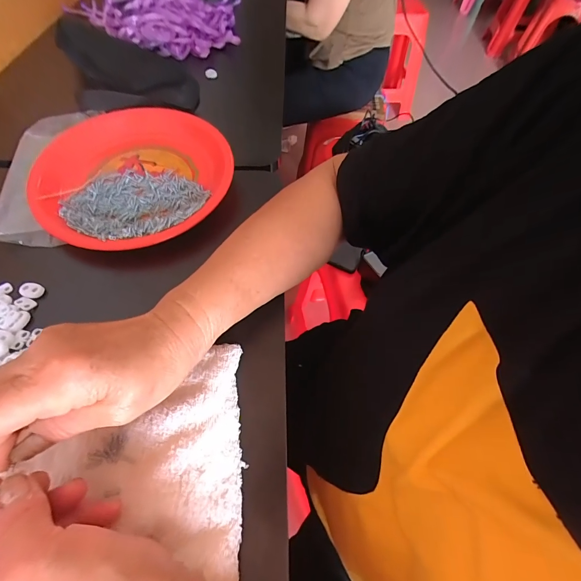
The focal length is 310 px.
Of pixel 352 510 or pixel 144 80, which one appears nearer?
pixel 352 510

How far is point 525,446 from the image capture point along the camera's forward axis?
0.155 metres

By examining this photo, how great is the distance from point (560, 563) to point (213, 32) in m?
0.807

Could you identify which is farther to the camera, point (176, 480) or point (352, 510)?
point (352, 510)

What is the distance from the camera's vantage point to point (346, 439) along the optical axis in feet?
1.480

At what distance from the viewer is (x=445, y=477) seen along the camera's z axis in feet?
0.578

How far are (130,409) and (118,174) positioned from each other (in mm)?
325

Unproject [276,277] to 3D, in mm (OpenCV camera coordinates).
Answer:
(-13, -12, 277)

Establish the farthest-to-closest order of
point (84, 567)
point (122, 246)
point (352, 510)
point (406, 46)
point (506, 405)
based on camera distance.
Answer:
point (406, 46), point (122, 246), point (352, 510), point (506, 405), point (84, 567)

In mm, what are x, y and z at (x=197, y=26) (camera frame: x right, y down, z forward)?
(-168, -478, 568)

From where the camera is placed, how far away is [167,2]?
22.55 inches

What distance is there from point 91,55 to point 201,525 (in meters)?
0.590

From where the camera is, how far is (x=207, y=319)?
22.8cm

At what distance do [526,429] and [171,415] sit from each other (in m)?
0.222

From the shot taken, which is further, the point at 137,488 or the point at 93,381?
the point at 137,488

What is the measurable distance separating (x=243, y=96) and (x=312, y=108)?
33.1 centimetres

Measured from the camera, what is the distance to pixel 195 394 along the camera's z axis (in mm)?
242

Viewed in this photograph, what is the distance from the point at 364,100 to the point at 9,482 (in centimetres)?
126.2

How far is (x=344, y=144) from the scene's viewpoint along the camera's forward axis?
0.862 m

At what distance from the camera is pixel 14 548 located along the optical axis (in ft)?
0.452

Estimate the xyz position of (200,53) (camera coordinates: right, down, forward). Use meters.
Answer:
(-0.166, -0.439, 0.579)

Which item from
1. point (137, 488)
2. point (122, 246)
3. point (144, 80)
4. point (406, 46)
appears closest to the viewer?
point (137, 488)

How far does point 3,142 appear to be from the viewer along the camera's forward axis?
58.5 centimetres
